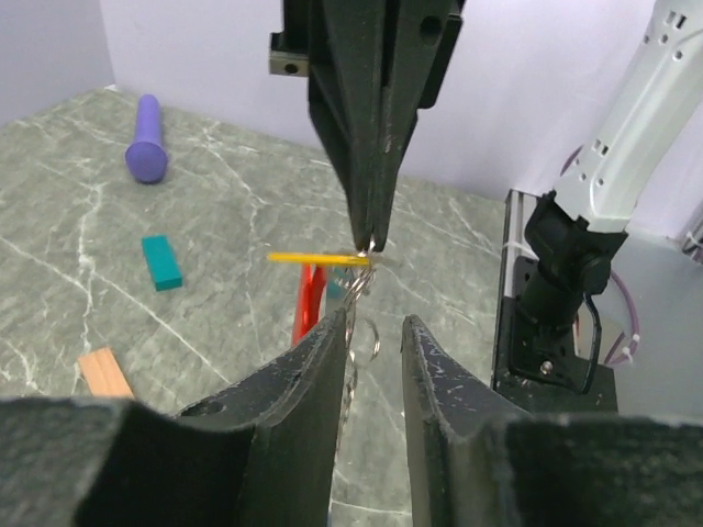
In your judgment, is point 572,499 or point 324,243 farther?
point 324,243

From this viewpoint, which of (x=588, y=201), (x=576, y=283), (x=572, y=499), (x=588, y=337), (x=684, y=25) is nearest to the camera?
(x=572, y=499)

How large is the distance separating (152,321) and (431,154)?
1.629 ft

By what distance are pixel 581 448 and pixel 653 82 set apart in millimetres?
412

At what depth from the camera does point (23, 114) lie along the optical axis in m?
0.722

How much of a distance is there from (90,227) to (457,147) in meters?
0.519

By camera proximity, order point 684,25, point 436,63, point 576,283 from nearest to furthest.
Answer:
point 436,63 < point 684,25 < point 576,283

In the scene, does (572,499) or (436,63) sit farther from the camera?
(436,63)

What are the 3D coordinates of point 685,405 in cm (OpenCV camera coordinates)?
(34.7, 14.8, 45.9)

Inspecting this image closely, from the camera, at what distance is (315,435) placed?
100 mm

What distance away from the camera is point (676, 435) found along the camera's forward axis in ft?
0.101

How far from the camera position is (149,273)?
20.10 inches

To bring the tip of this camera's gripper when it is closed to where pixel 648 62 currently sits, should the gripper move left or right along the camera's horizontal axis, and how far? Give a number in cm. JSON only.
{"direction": "right", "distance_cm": 22.3}

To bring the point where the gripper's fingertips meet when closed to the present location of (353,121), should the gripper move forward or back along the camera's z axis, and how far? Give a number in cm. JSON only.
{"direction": "forward", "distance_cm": 2.0}

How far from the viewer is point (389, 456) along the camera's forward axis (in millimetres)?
386

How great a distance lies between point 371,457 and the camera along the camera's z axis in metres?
0.384

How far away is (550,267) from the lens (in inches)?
17.94

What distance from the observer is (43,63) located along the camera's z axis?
72.4 centimetres

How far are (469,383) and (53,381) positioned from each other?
1.365 feet

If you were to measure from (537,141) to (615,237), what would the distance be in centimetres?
32.6

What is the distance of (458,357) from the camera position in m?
0.477

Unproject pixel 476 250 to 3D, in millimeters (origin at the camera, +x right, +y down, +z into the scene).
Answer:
(167, -17, 624)

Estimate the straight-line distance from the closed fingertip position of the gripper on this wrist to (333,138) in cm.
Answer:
9.3

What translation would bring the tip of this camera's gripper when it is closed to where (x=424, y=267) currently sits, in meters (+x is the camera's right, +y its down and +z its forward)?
(0.084, -0.014, 0.432)

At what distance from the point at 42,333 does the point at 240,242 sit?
212 millimetres

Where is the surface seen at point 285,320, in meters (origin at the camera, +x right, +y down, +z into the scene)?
(-0.066, 0.057, 0.486)

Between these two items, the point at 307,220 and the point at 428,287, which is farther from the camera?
the point at 307,220
